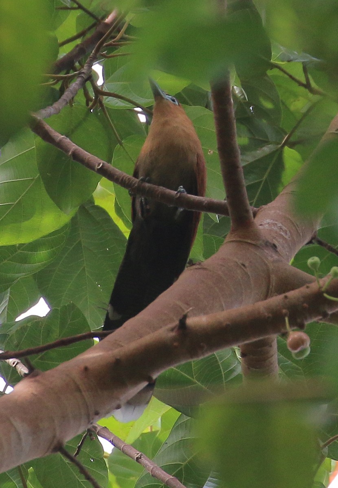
- the perched bird grip opening (inches): 3
